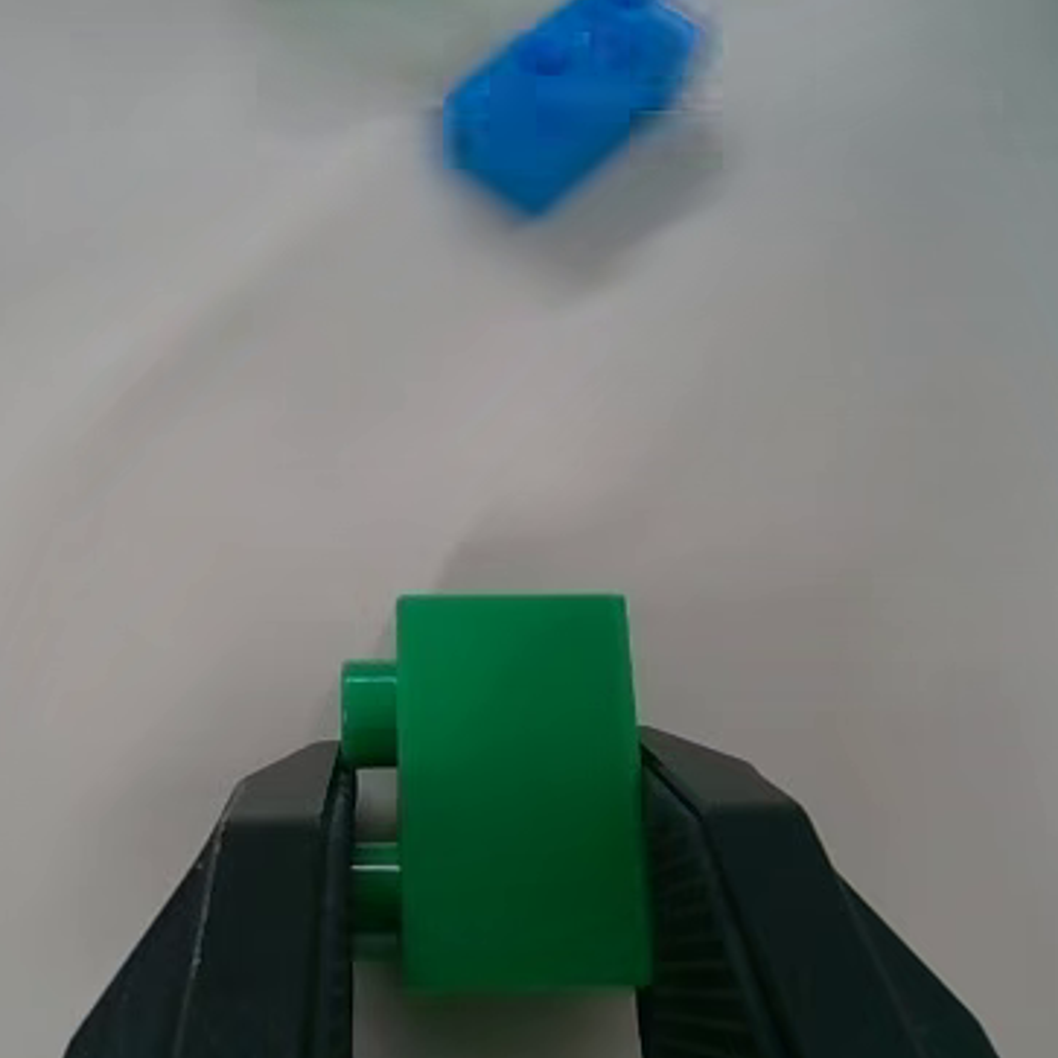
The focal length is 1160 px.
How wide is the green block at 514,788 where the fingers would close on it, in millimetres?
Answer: Roughly 18 mm
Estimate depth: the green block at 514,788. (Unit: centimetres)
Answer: Roughly 8.5 cm
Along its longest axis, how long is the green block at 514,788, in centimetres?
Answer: Roughly 3.0 cm
